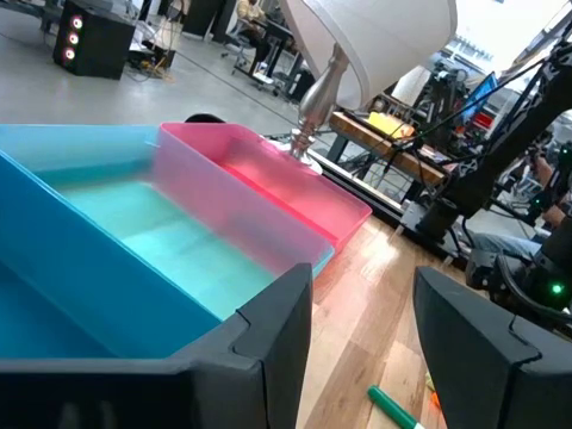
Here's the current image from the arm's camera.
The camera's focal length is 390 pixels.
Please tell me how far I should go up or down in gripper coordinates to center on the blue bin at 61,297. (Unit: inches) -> The TCP, moving up or down in the gripper's own frame to center on the blue bin at 61,297, needs to go 3 in down.
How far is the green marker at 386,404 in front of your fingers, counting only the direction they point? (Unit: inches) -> Estimated 6 in.
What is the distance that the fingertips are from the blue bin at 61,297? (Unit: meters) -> Around 0.25 m, I'd say.
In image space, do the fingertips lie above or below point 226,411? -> In the image, the fingertips are above point 226,411.
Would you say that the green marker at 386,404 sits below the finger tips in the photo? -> Yes.
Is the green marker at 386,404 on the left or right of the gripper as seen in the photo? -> Looks like right.
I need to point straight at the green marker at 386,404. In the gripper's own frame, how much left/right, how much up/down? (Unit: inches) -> It's 1 in right and 8 in down in the gripper's frame.
